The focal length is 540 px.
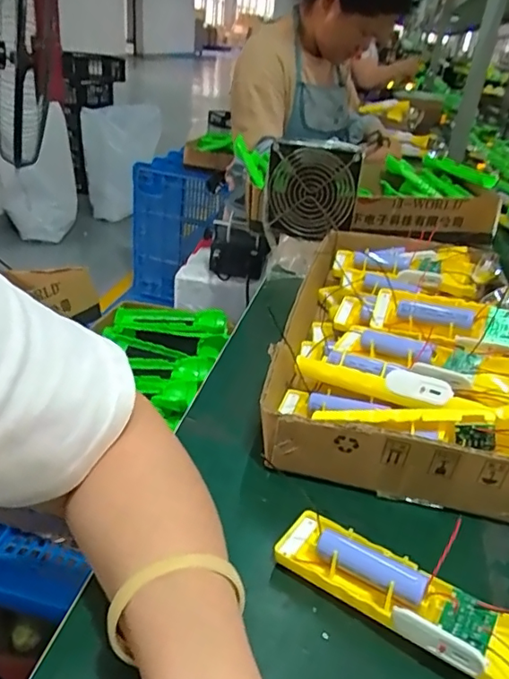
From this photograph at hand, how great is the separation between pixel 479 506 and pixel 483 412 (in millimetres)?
73

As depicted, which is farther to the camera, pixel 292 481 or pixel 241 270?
pixel 241 270

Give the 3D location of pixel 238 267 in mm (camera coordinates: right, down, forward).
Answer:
(-32, -148, 1104)

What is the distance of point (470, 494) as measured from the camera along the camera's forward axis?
1.238 ft

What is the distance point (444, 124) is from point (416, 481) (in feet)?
7.956

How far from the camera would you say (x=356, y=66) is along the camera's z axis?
2419mm

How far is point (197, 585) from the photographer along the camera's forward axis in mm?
231

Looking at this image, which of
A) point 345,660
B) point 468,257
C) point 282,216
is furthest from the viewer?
point 282,216

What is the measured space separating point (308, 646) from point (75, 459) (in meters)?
0.167

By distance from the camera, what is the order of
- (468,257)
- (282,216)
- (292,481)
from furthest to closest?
(282,216)
(468,257)
(292,481)

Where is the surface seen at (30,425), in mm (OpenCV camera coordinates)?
(-103, 40, 248)

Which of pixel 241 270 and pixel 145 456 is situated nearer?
pixel 145 456

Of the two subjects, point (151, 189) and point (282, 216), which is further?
point (151, 189)

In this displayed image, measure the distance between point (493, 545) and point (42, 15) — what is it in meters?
2.072

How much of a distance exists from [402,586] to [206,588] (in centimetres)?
13.0

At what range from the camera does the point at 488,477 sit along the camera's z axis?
36.2 centimetres

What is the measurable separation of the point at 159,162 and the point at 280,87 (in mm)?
1012

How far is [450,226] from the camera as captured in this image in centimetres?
88.0

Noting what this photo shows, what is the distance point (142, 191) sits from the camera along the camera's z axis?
2.002 metres

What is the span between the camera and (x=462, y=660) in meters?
0.274

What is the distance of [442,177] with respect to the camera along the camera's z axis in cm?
102.6

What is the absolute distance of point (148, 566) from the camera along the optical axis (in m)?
0.238

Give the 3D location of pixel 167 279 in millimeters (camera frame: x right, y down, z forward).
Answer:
(-349, -238, 2148)
